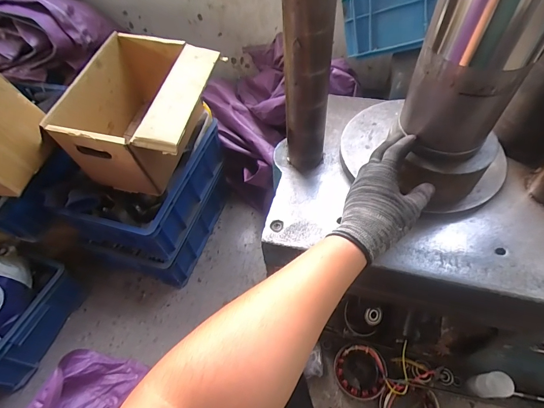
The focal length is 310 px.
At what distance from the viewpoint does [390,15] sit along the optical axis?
626 mm

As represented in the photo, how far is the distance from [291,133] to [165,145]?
247 millimetres

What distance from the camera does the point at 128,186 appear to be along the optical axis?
0.747 metres

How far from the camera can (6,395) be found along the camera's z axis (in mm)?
790

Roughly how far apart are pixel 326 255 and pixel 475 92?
245 millimetres

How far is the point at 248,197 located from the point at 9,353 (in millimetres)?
731

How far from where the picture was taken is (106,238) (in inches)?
32.52

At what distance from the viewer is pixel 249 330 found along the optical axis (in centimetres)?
28.6

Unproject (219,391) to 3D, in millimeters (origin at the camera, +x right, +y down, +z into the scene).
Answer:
(-43, 153, 256)

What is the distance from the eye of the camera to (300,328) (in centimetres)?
30.2

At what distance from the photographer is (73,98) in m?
0.667

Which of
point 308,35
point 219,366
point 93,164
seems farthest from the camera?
point 93,164

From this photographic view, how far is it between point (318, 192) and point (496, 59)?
290 mm

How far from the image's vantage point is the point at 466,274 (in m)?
0.434

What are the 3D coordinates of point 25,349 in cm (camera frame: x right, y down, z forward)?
(-62.1, 36.7, 79.0)

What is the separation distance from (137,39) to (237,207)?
544 millimetres

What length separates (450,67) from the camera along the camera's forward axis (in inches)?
13.69

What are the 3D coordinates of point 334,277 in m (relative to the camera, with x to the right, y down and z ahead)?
(0.067, 0.079, 0.338)

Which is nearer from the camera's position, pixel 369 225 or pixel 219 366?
pixel 219 366

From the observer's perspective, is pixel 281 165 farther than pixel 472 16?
Yes

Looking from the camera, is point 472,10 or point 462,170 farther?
point 462,170

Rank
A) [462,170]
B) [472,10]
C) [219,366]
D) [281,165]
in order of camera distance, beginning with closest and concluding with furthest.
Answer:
[219,366] → [472,10] → [462,170] → [281,165]

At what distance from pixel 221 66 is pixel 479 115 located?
91.6cm
